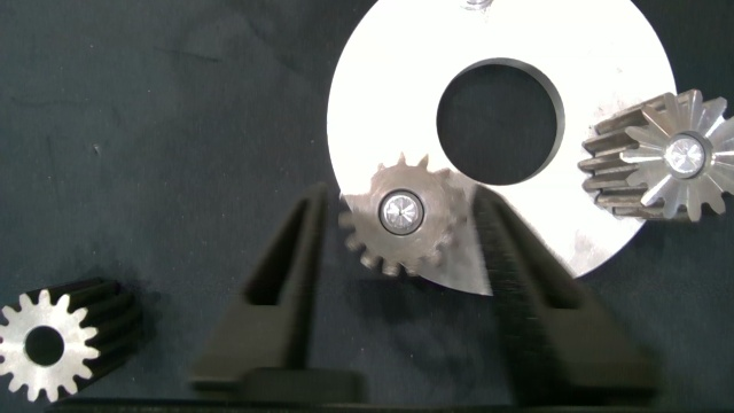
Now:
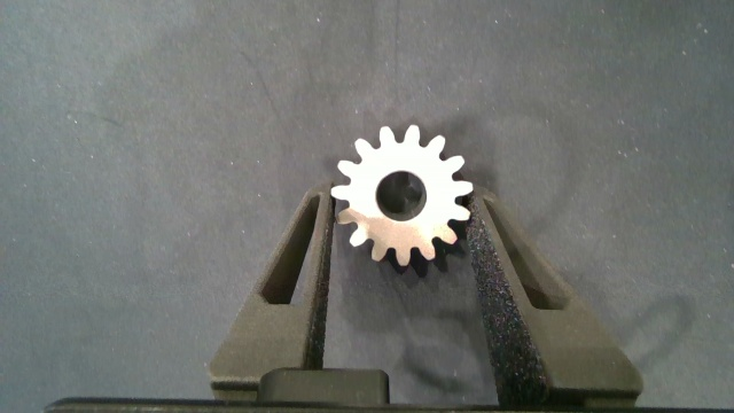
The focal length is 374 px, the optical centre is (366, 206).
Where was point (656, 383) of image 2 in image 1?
out of view
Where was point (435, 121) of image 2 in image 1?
[101, 276]
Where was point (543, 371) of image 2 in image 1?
on the gripper
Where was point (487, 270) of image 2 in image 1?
on the gripper
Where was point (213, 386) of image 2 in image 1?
on the gripper
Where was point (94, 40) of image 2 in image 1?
out of view
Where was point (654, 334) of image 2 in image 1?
out of view
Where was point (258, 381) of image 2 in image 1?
on the gripper
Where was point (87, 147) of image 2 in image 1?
out of view
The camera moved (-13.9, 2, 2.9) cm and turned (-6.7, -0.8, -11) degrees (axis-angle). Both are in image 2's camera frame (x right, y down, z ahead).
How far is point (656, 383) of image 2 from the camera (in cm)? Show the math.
Match in image 1: out of view, so can't triangulate
Depth ≈ 14.0 cm
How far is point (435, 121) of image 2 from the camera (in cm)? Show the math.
Match in image 1: (101, 276)
Lens distortion: small
Without the rotation = (101, 276) rotated by (6.7, 0.8, 11) degrees = (106, 181)
Disparity in x = 106 − 435 = -329 px
Pixels from centre = 106 − 366 = -260 px
Depth = (focal length × move right − pixels from centre × move ahead) / disparity = (374 × (-13.9) − (-260) × 2.9) / (-329) = (-5198.6 − (-754)) / (-329) = -4444.6 / (-329) = 13.5 cm
